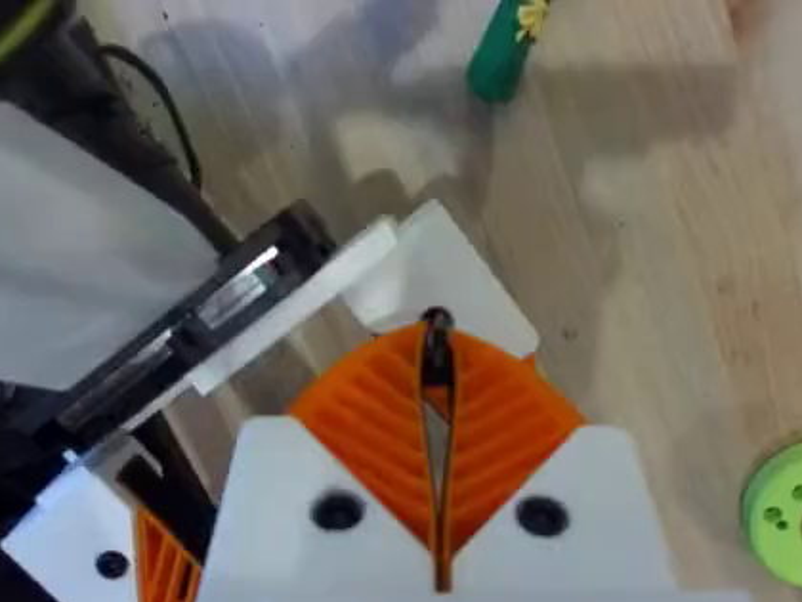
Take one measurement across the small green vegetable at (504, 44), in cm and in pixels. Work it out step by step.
Actual span ≈ 2.3 cm
Opposite edges: (482, 35), (527, 55)
Apparent span = √((527 − 482)² + (55 − 35)²) = 49 px
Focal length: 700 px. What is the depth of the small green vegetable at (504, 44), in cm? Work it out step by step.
Depth = focal length × actual span ÷ apparent span = 700 × 2.3 ÷ 49 = 32.9 cm
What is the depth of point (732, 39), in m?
0.33
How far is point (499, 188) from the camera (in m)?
0.36
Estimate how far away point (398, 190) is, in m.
0.36
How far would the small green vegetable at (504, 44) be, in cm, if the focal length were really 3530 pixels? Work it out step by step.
Depth = focal length × actual span ÷ apparent span = 3530 × 2.3 ÷ 49 = 165.7 cm
